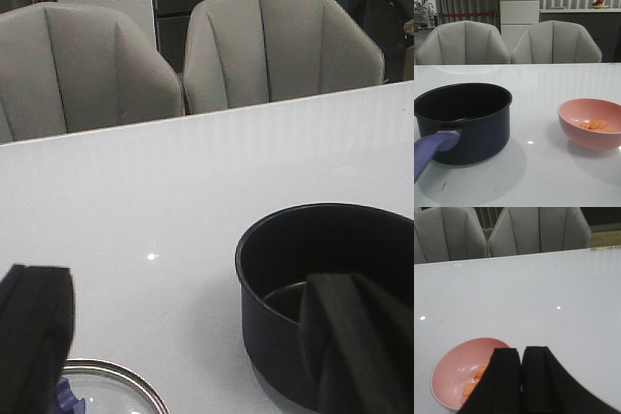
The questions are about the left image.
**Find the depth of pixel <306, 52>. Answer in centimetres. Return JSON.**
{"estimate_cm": 122.9}

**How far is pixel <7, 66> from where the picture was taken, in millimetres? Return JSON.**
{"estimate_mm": 1043}

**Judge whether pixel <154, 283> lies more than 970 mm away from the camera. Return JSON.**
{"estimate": false}

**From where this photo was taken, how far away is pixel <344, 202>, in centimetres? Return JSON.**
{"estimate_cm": 64.3}

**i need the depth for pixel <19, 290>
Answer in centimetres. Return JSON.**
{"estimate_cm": 9.8}

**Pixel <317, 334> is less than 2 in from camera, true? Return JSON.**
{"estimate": false}

